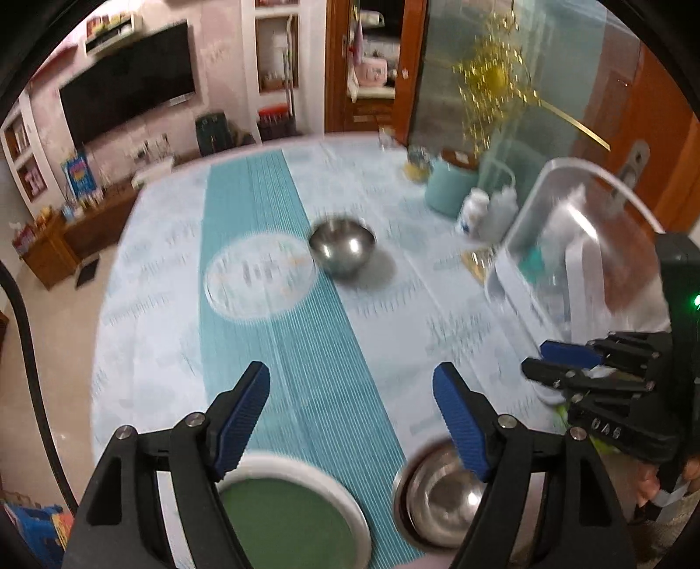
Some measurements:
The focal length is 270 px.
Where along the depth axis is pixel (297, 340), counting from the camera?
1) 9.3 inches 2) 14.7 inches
2)
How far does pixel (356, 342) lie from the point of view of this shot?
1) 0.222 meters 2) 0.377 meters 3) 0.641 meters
2)
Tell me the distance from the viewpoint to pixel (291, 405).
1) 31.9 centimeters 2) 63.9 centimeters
1)
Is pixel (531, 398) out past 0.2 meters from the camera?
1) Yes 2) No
1)
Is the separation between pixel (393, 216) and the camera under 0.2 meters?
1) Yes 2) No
2)
